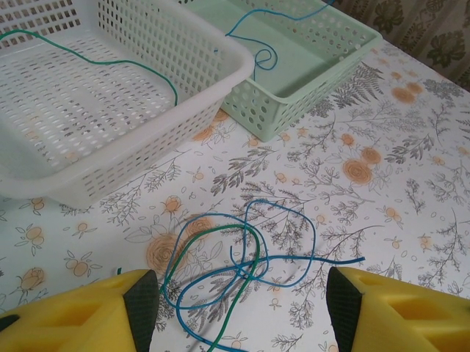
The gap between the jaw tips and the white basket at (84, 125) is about 33.2 centimetres.
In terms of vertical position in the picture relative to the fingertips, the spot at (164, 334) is further down.
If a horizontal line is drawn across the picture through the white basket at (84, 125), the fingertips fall below it.
